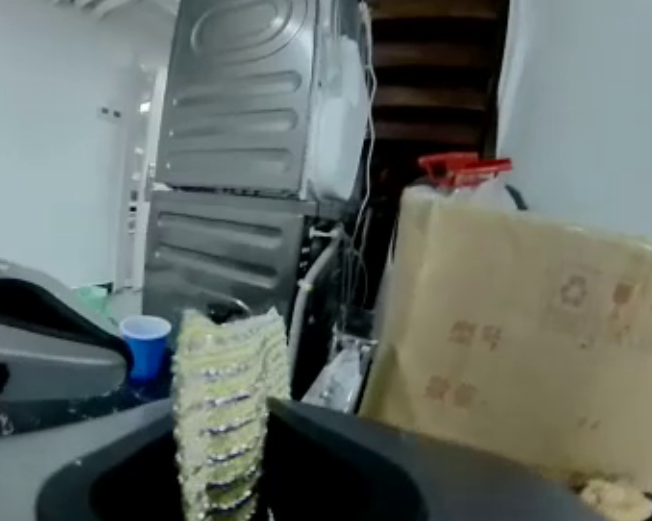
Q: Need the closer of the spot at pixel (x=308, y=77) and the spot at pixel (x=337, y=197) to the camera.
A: The spot at pixel (x=308, y=77).
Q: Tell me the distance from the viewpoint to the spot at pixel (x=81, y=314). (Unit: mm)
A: 122 mm.
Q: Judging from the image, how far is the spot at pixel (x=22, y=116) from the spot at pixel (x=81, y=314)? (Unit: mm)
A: 2116 mm.
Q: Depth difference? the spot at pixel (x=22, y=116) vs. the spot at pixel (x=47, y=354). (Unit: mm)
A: 938 mm.
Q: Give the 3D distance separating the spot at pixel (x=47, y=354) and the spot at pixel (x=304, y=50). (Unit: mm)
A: 715 mm.
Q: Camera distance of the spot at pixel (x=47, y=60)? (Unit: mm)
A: 1068 mm.
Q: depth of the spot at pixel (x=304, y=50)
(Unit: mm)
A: 572 mm.
